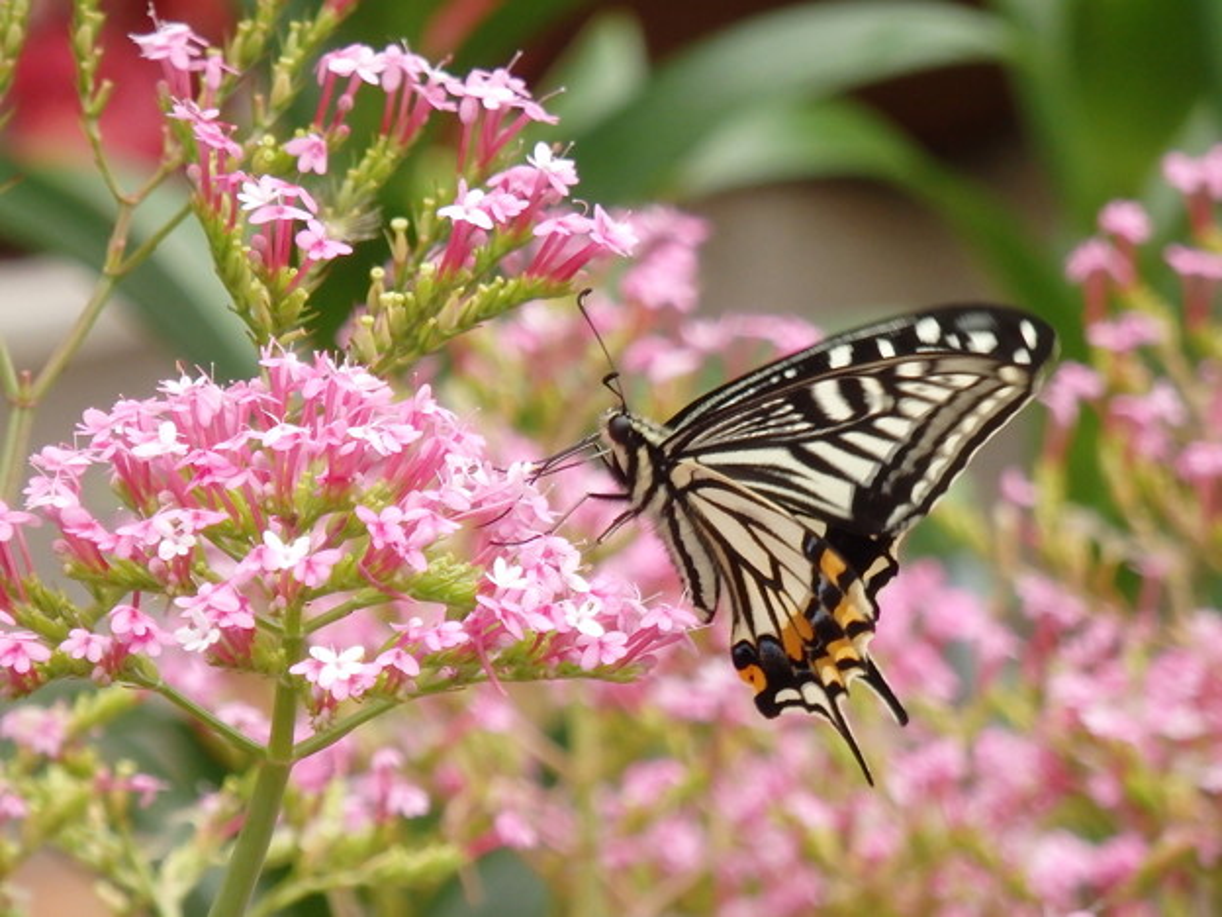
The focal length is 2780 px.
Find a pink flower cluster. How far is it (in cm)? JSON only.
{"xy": [400, 126], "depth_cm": 33.6}
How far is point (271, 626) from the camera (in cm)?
30.7
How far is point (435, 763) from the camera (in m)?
0.455
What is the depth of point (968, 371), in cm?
37.6
